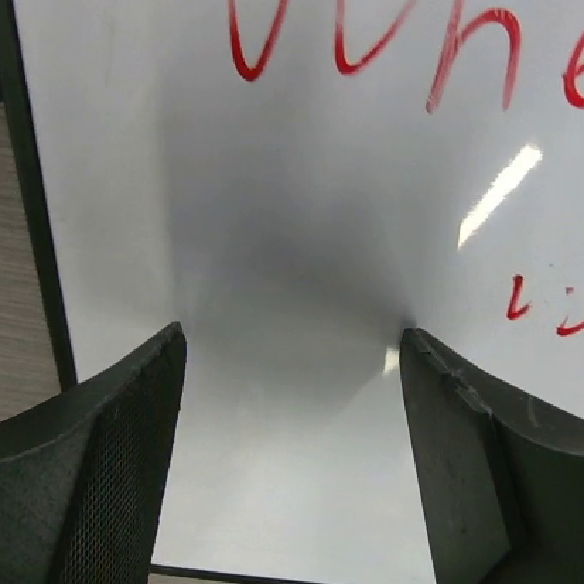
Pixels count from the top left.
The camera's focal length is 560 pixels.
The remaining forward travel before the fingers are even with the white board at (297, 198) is 13 millimetres.
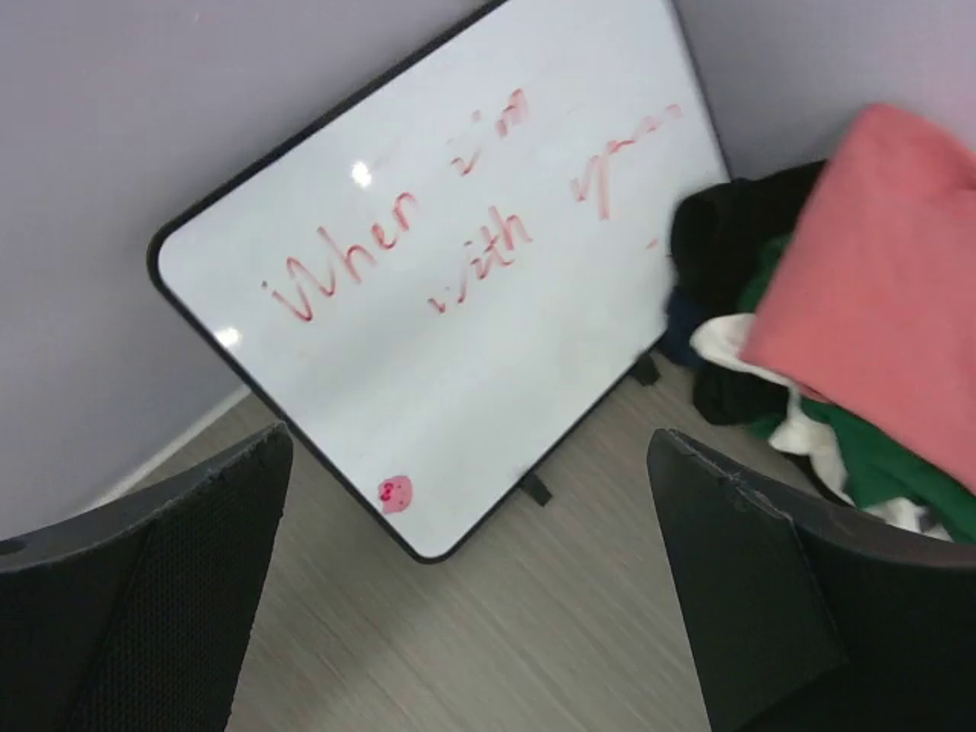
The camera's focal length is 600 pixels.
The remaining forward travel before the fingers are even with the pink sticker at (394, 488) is 123 millimetres.
